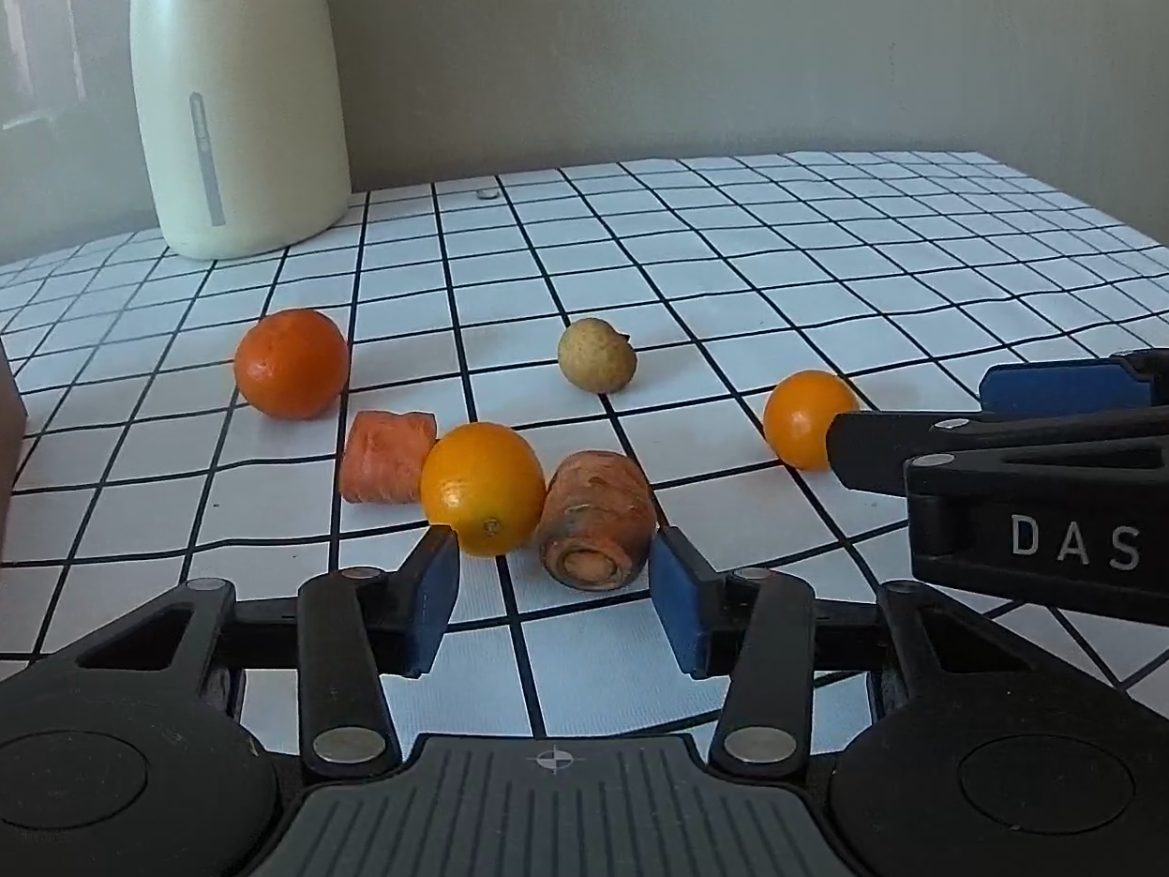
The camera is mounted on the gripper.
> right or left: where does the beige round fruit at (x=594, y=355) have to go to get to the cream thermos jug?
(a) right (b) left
(b) left
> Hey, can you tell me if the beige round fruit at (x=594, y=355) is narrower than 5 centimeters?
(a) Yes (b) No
(a) Yes
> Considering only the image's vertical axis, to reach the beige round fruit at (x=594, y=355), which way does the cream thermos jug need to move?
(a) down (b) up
(a) down
